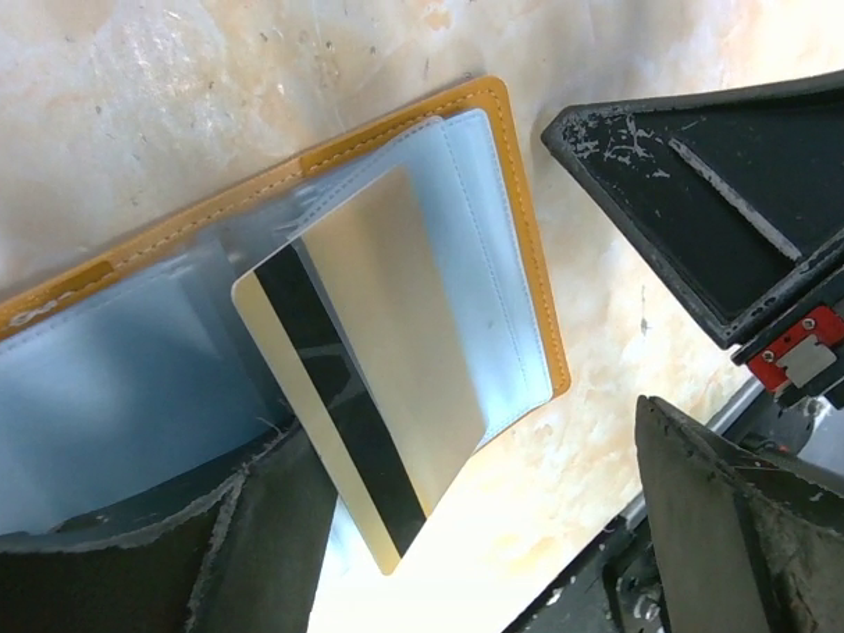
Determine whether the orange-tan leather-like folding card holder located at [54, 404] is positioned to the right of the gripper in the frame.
No
